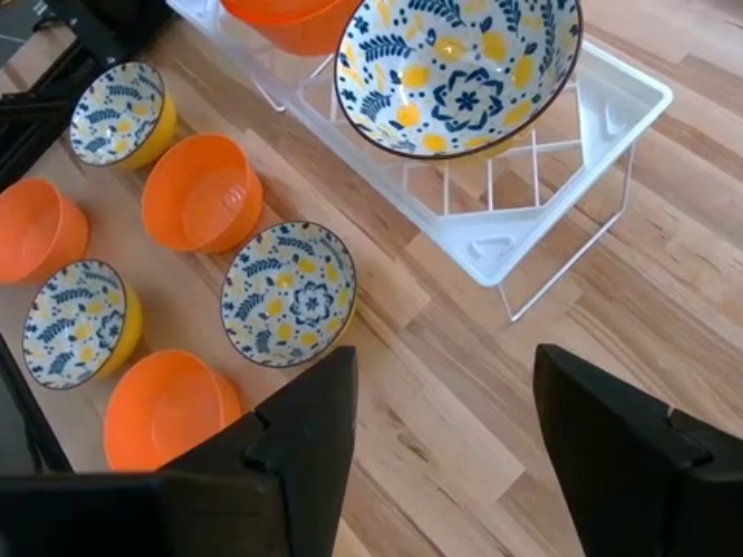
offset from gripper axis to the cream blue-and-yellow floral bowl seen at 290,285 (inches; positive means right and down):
(-4.5, 4.2)
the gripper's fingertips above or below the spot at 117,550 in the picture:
above
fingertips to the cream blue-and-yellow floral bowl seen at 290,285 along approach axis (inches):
12.6
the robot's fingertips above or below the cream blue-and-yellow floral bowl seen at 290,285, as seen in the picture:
below
